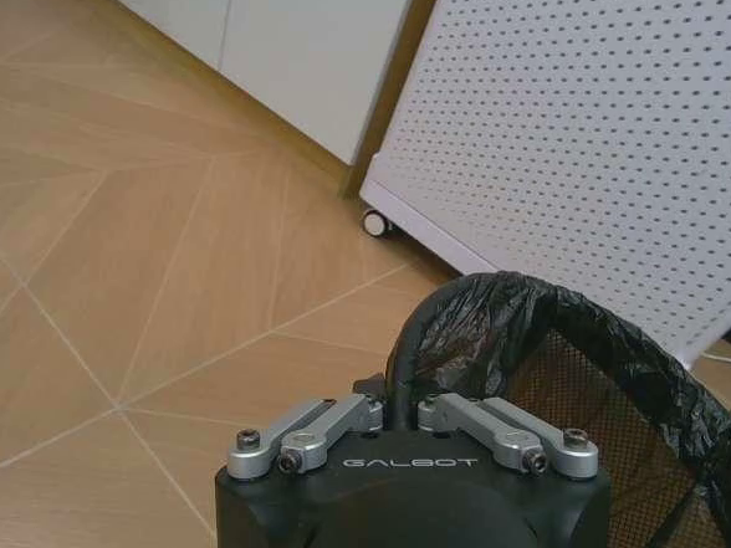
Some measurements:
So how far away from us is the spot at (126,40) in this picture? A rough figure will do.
119cm
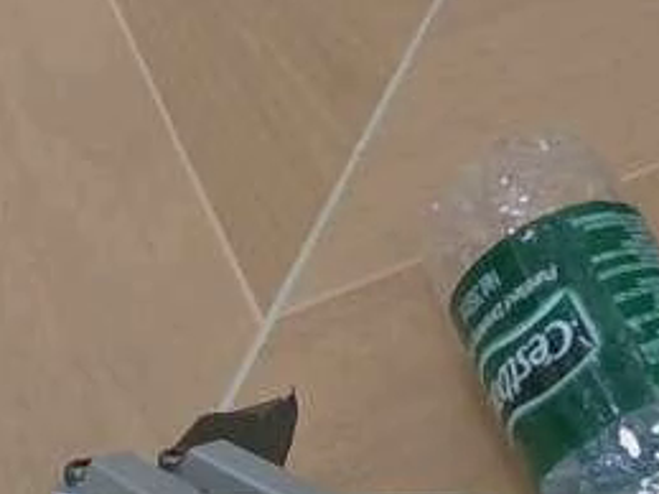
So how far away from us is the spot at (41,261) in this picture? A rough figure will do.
32cm
